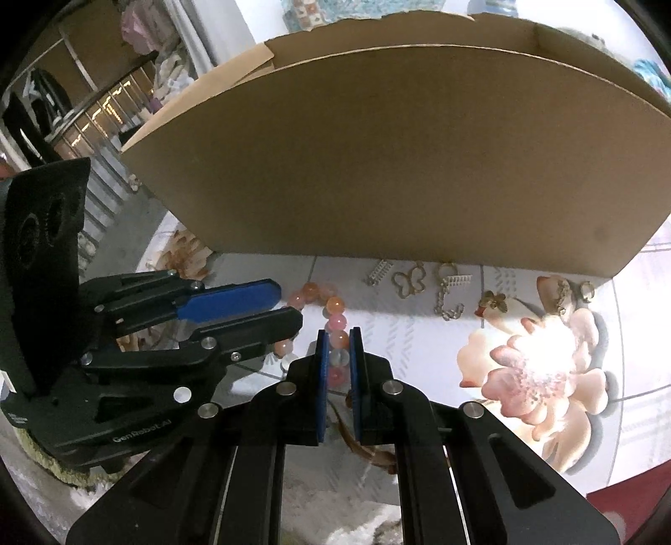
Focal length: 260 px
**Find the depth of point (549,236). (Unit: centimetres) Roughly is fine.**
Point (549,236) sits about 9cm away.

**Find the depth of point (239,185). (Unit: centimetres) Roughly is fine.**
Point (239,185) sits about 11cm away.

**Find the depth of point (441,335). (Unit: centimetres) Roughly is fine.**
Point (441,335) sits about 12cm away.

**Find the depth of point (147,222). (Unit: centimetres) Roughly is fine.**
Point (147,222) sits about 125cm away.

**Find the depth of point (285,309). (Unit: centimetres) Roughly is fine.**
Point (285,309) sits about 12cm away.

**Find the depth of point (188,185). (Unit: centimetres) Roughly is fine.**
Point (188,185) sits about 11cm away.

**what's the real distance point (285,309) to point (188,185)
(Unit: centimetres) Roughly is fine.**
Just about 9cm.

